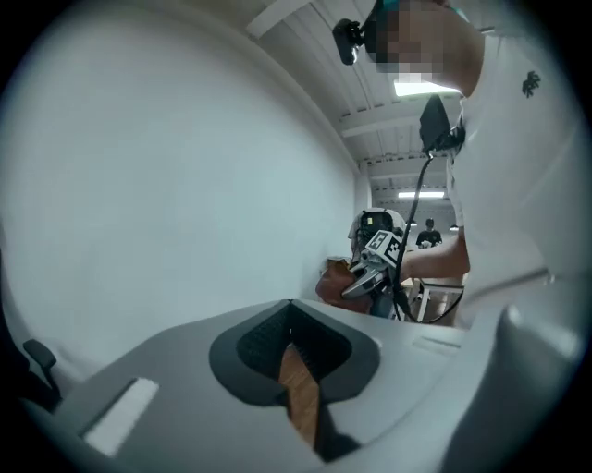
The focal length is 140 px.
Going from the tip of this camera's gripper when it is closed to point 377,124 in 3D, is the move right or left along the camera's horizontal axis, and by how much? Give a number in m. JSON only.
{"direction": "right", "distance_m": 1.032}

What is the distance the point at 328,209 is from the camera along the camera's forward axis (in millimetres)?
1544

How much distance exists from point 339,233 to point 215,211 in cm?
152.5

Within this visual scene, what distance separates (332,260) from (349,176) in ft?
5.18

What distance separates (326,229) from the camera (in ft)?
4.88

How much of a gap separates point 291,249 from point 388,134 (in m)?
2.59

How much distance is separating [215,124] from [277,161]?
1.531ft

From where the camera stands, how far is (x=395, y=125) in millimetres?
1274

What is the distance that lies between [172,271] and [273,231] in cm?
59.6

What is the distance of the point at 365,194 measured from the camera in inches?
99.79

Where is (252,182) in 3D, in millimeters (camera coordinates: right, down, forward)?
(-256, -312, 771)

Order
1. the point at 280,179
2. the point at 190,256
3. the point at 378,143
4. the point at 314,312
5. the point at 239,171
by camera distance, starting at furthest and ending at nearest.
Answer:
the point at 378,143
the point at 280,179
the point at 239,171
the point at 190,256
the point at 314,312

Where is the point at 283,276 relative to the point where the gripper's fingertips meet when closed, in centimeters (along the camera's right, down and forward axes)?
(-10.1, 24.1, 85.4)

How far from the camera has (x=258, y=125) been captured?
0.78m

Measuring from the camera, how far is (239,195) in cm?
70.5

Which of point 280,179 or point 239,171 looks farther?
point 280,179

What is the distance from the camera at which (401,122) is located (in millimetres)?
1194

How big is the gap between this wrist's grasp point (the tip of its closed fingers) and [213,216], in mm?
650

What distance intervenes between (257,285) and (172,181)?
0.69 meters

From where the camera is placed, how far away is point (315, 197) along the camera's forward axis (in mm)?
1324

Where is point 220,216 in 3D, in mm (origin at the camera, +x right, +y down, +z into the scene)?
(-371, -92, 629)

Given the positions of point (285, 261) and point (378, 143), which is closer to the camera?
point (285, 261)

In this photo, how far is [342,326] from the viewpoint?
66 millimetres

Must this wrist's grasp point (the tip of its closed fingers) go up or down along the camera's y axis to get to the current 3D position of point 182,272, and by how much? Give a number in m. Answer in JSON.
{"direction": "down", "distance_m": 0.104}

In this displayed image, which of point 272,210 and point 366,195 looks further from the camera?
point 366,195

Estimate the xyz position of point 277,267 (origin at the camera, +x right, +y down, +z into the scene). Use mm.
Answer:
(-126, 217, 921)

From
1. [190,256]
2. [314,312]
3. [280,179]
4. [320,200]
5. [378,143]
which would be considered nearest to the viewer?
[314,312]
